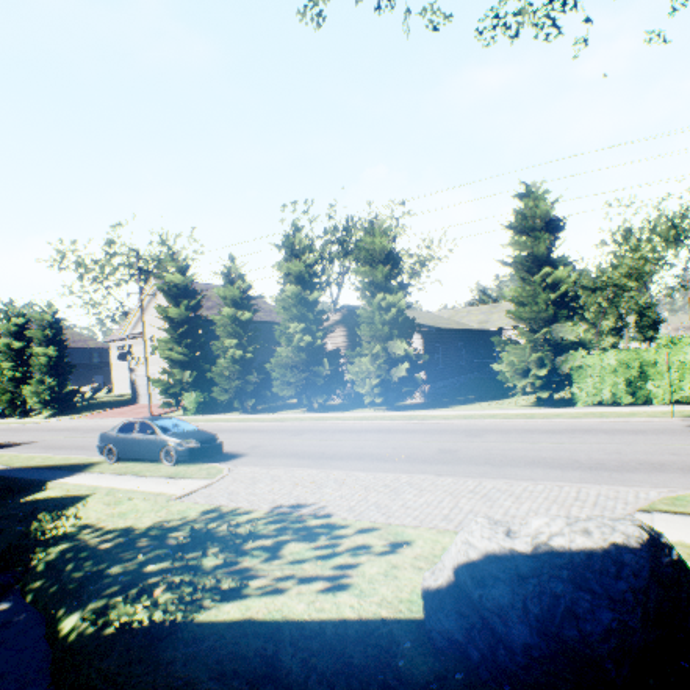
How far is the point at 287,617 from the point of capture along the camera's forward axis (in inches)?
250

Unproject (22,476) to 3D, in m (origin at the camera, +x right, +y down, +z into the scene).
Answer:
(-11.19, 4.59, 17.41)

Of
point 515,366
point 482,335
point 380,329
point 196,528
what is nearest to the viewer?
point 196,528

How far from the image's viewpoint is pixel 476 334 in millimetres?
41374

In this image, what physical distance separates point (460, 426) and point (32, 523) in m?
15.0

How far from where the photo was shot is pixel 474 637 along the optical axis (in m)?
5.14

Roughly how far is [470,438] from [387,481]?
6.07 m

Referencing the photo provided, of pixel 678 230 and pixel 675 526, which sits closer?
pixel 675 526

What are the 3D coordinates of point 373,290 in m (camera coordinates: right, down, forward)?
(1.63, -3.08, 28.59)

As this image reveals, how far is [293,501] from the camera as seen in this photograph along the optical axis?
11520 mm

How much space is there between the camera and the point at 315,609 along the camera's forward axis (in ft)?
21.2

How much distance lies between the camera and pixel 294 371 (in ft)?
99.3

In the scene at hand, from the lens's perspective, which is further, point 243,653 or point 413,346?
point 413,346

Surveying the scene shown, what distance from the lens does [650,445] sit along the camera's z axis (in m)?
14.0

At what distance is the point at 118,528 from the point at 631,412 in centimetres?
1846

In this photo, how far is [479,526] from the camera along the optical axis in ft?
18.8

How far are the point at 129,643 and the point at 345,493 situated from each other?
19.8 feet

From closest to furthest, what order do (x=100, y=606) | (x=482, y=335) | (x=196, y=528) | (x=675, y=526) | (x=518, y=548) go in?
(x=518, y=548), (x=100, y=606), (x=675, y=526), (x=196, y=528), (x=482, y=335)

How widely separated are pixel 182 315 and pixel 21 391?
961 inches

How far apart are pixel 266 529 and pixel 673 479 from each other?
8658 millimetres

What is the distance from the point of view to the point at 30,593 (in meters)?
8.71

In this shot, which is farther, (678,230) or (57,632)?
(678,230)

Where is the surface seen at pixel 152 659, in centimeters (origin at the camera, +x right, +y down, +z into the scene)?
(-228, 374, 588)
